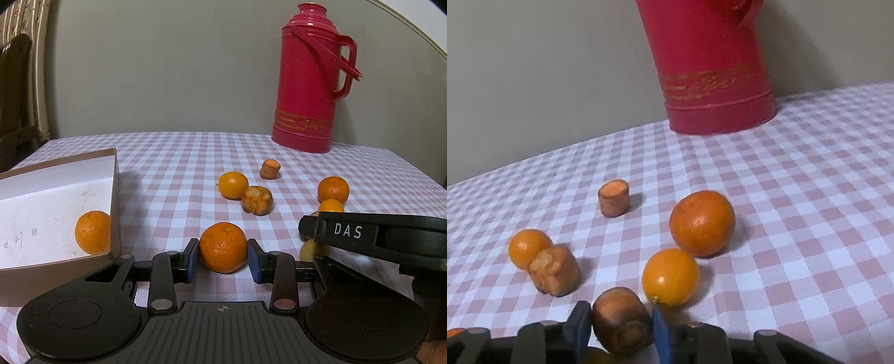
Determine whether the carrot chunk located at (620, 327) is positioned at a distance of less than 0.06 metres from the camera.
no

In this image, which is closer: the point at (837, 335) or the point at (724, 93)? Reply in plain English.
Of the point at (837, 335) and the point at (724, 93), the lower depth value goes to the point at (837, 335).

Roughly how far is the carrot chunk located at (620, 327) from the point at (724, 93) in the actual scene? Reply in plain English.
Straight-line distance, the carrot chunk located at (620, 327) to the point at (724, 93): 0.319 metres.

Which of the point at (611, 107) and the point at (836, 123) is the camera farther from? Reply in plain English.
Looking at the point at (611, 107) and the point at (836, 123), the one further back is the point at (611, 107).

Tell me how far into the scene the point at (579, 112) sits, measured from the camera. Reply in plain English.
The point at (579, 112) appears at a camera distance of 0.530 metres.

Measure the straight-line distance from the point at (836, 123) to the point at (520, 183). Reply in plain English.
The straight-line distance between the point at (836, 123) and the point at (520, 183) is 0.417 metres.

